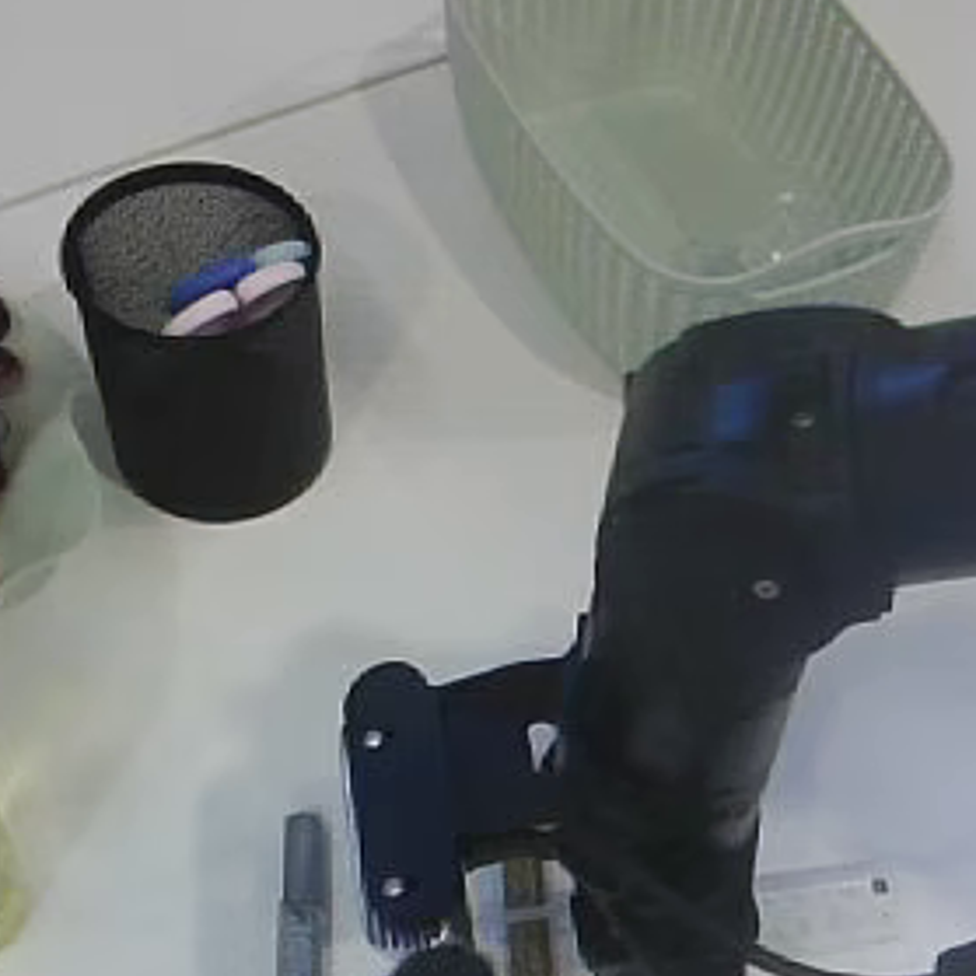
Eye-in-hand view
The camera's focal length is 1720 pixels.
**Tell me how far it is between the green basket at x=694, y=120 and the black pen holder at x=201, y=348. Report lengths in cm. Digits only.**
31.6

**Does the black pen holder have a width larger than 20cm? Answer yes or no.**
No.

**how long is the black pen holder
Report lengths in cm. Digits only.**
12.8

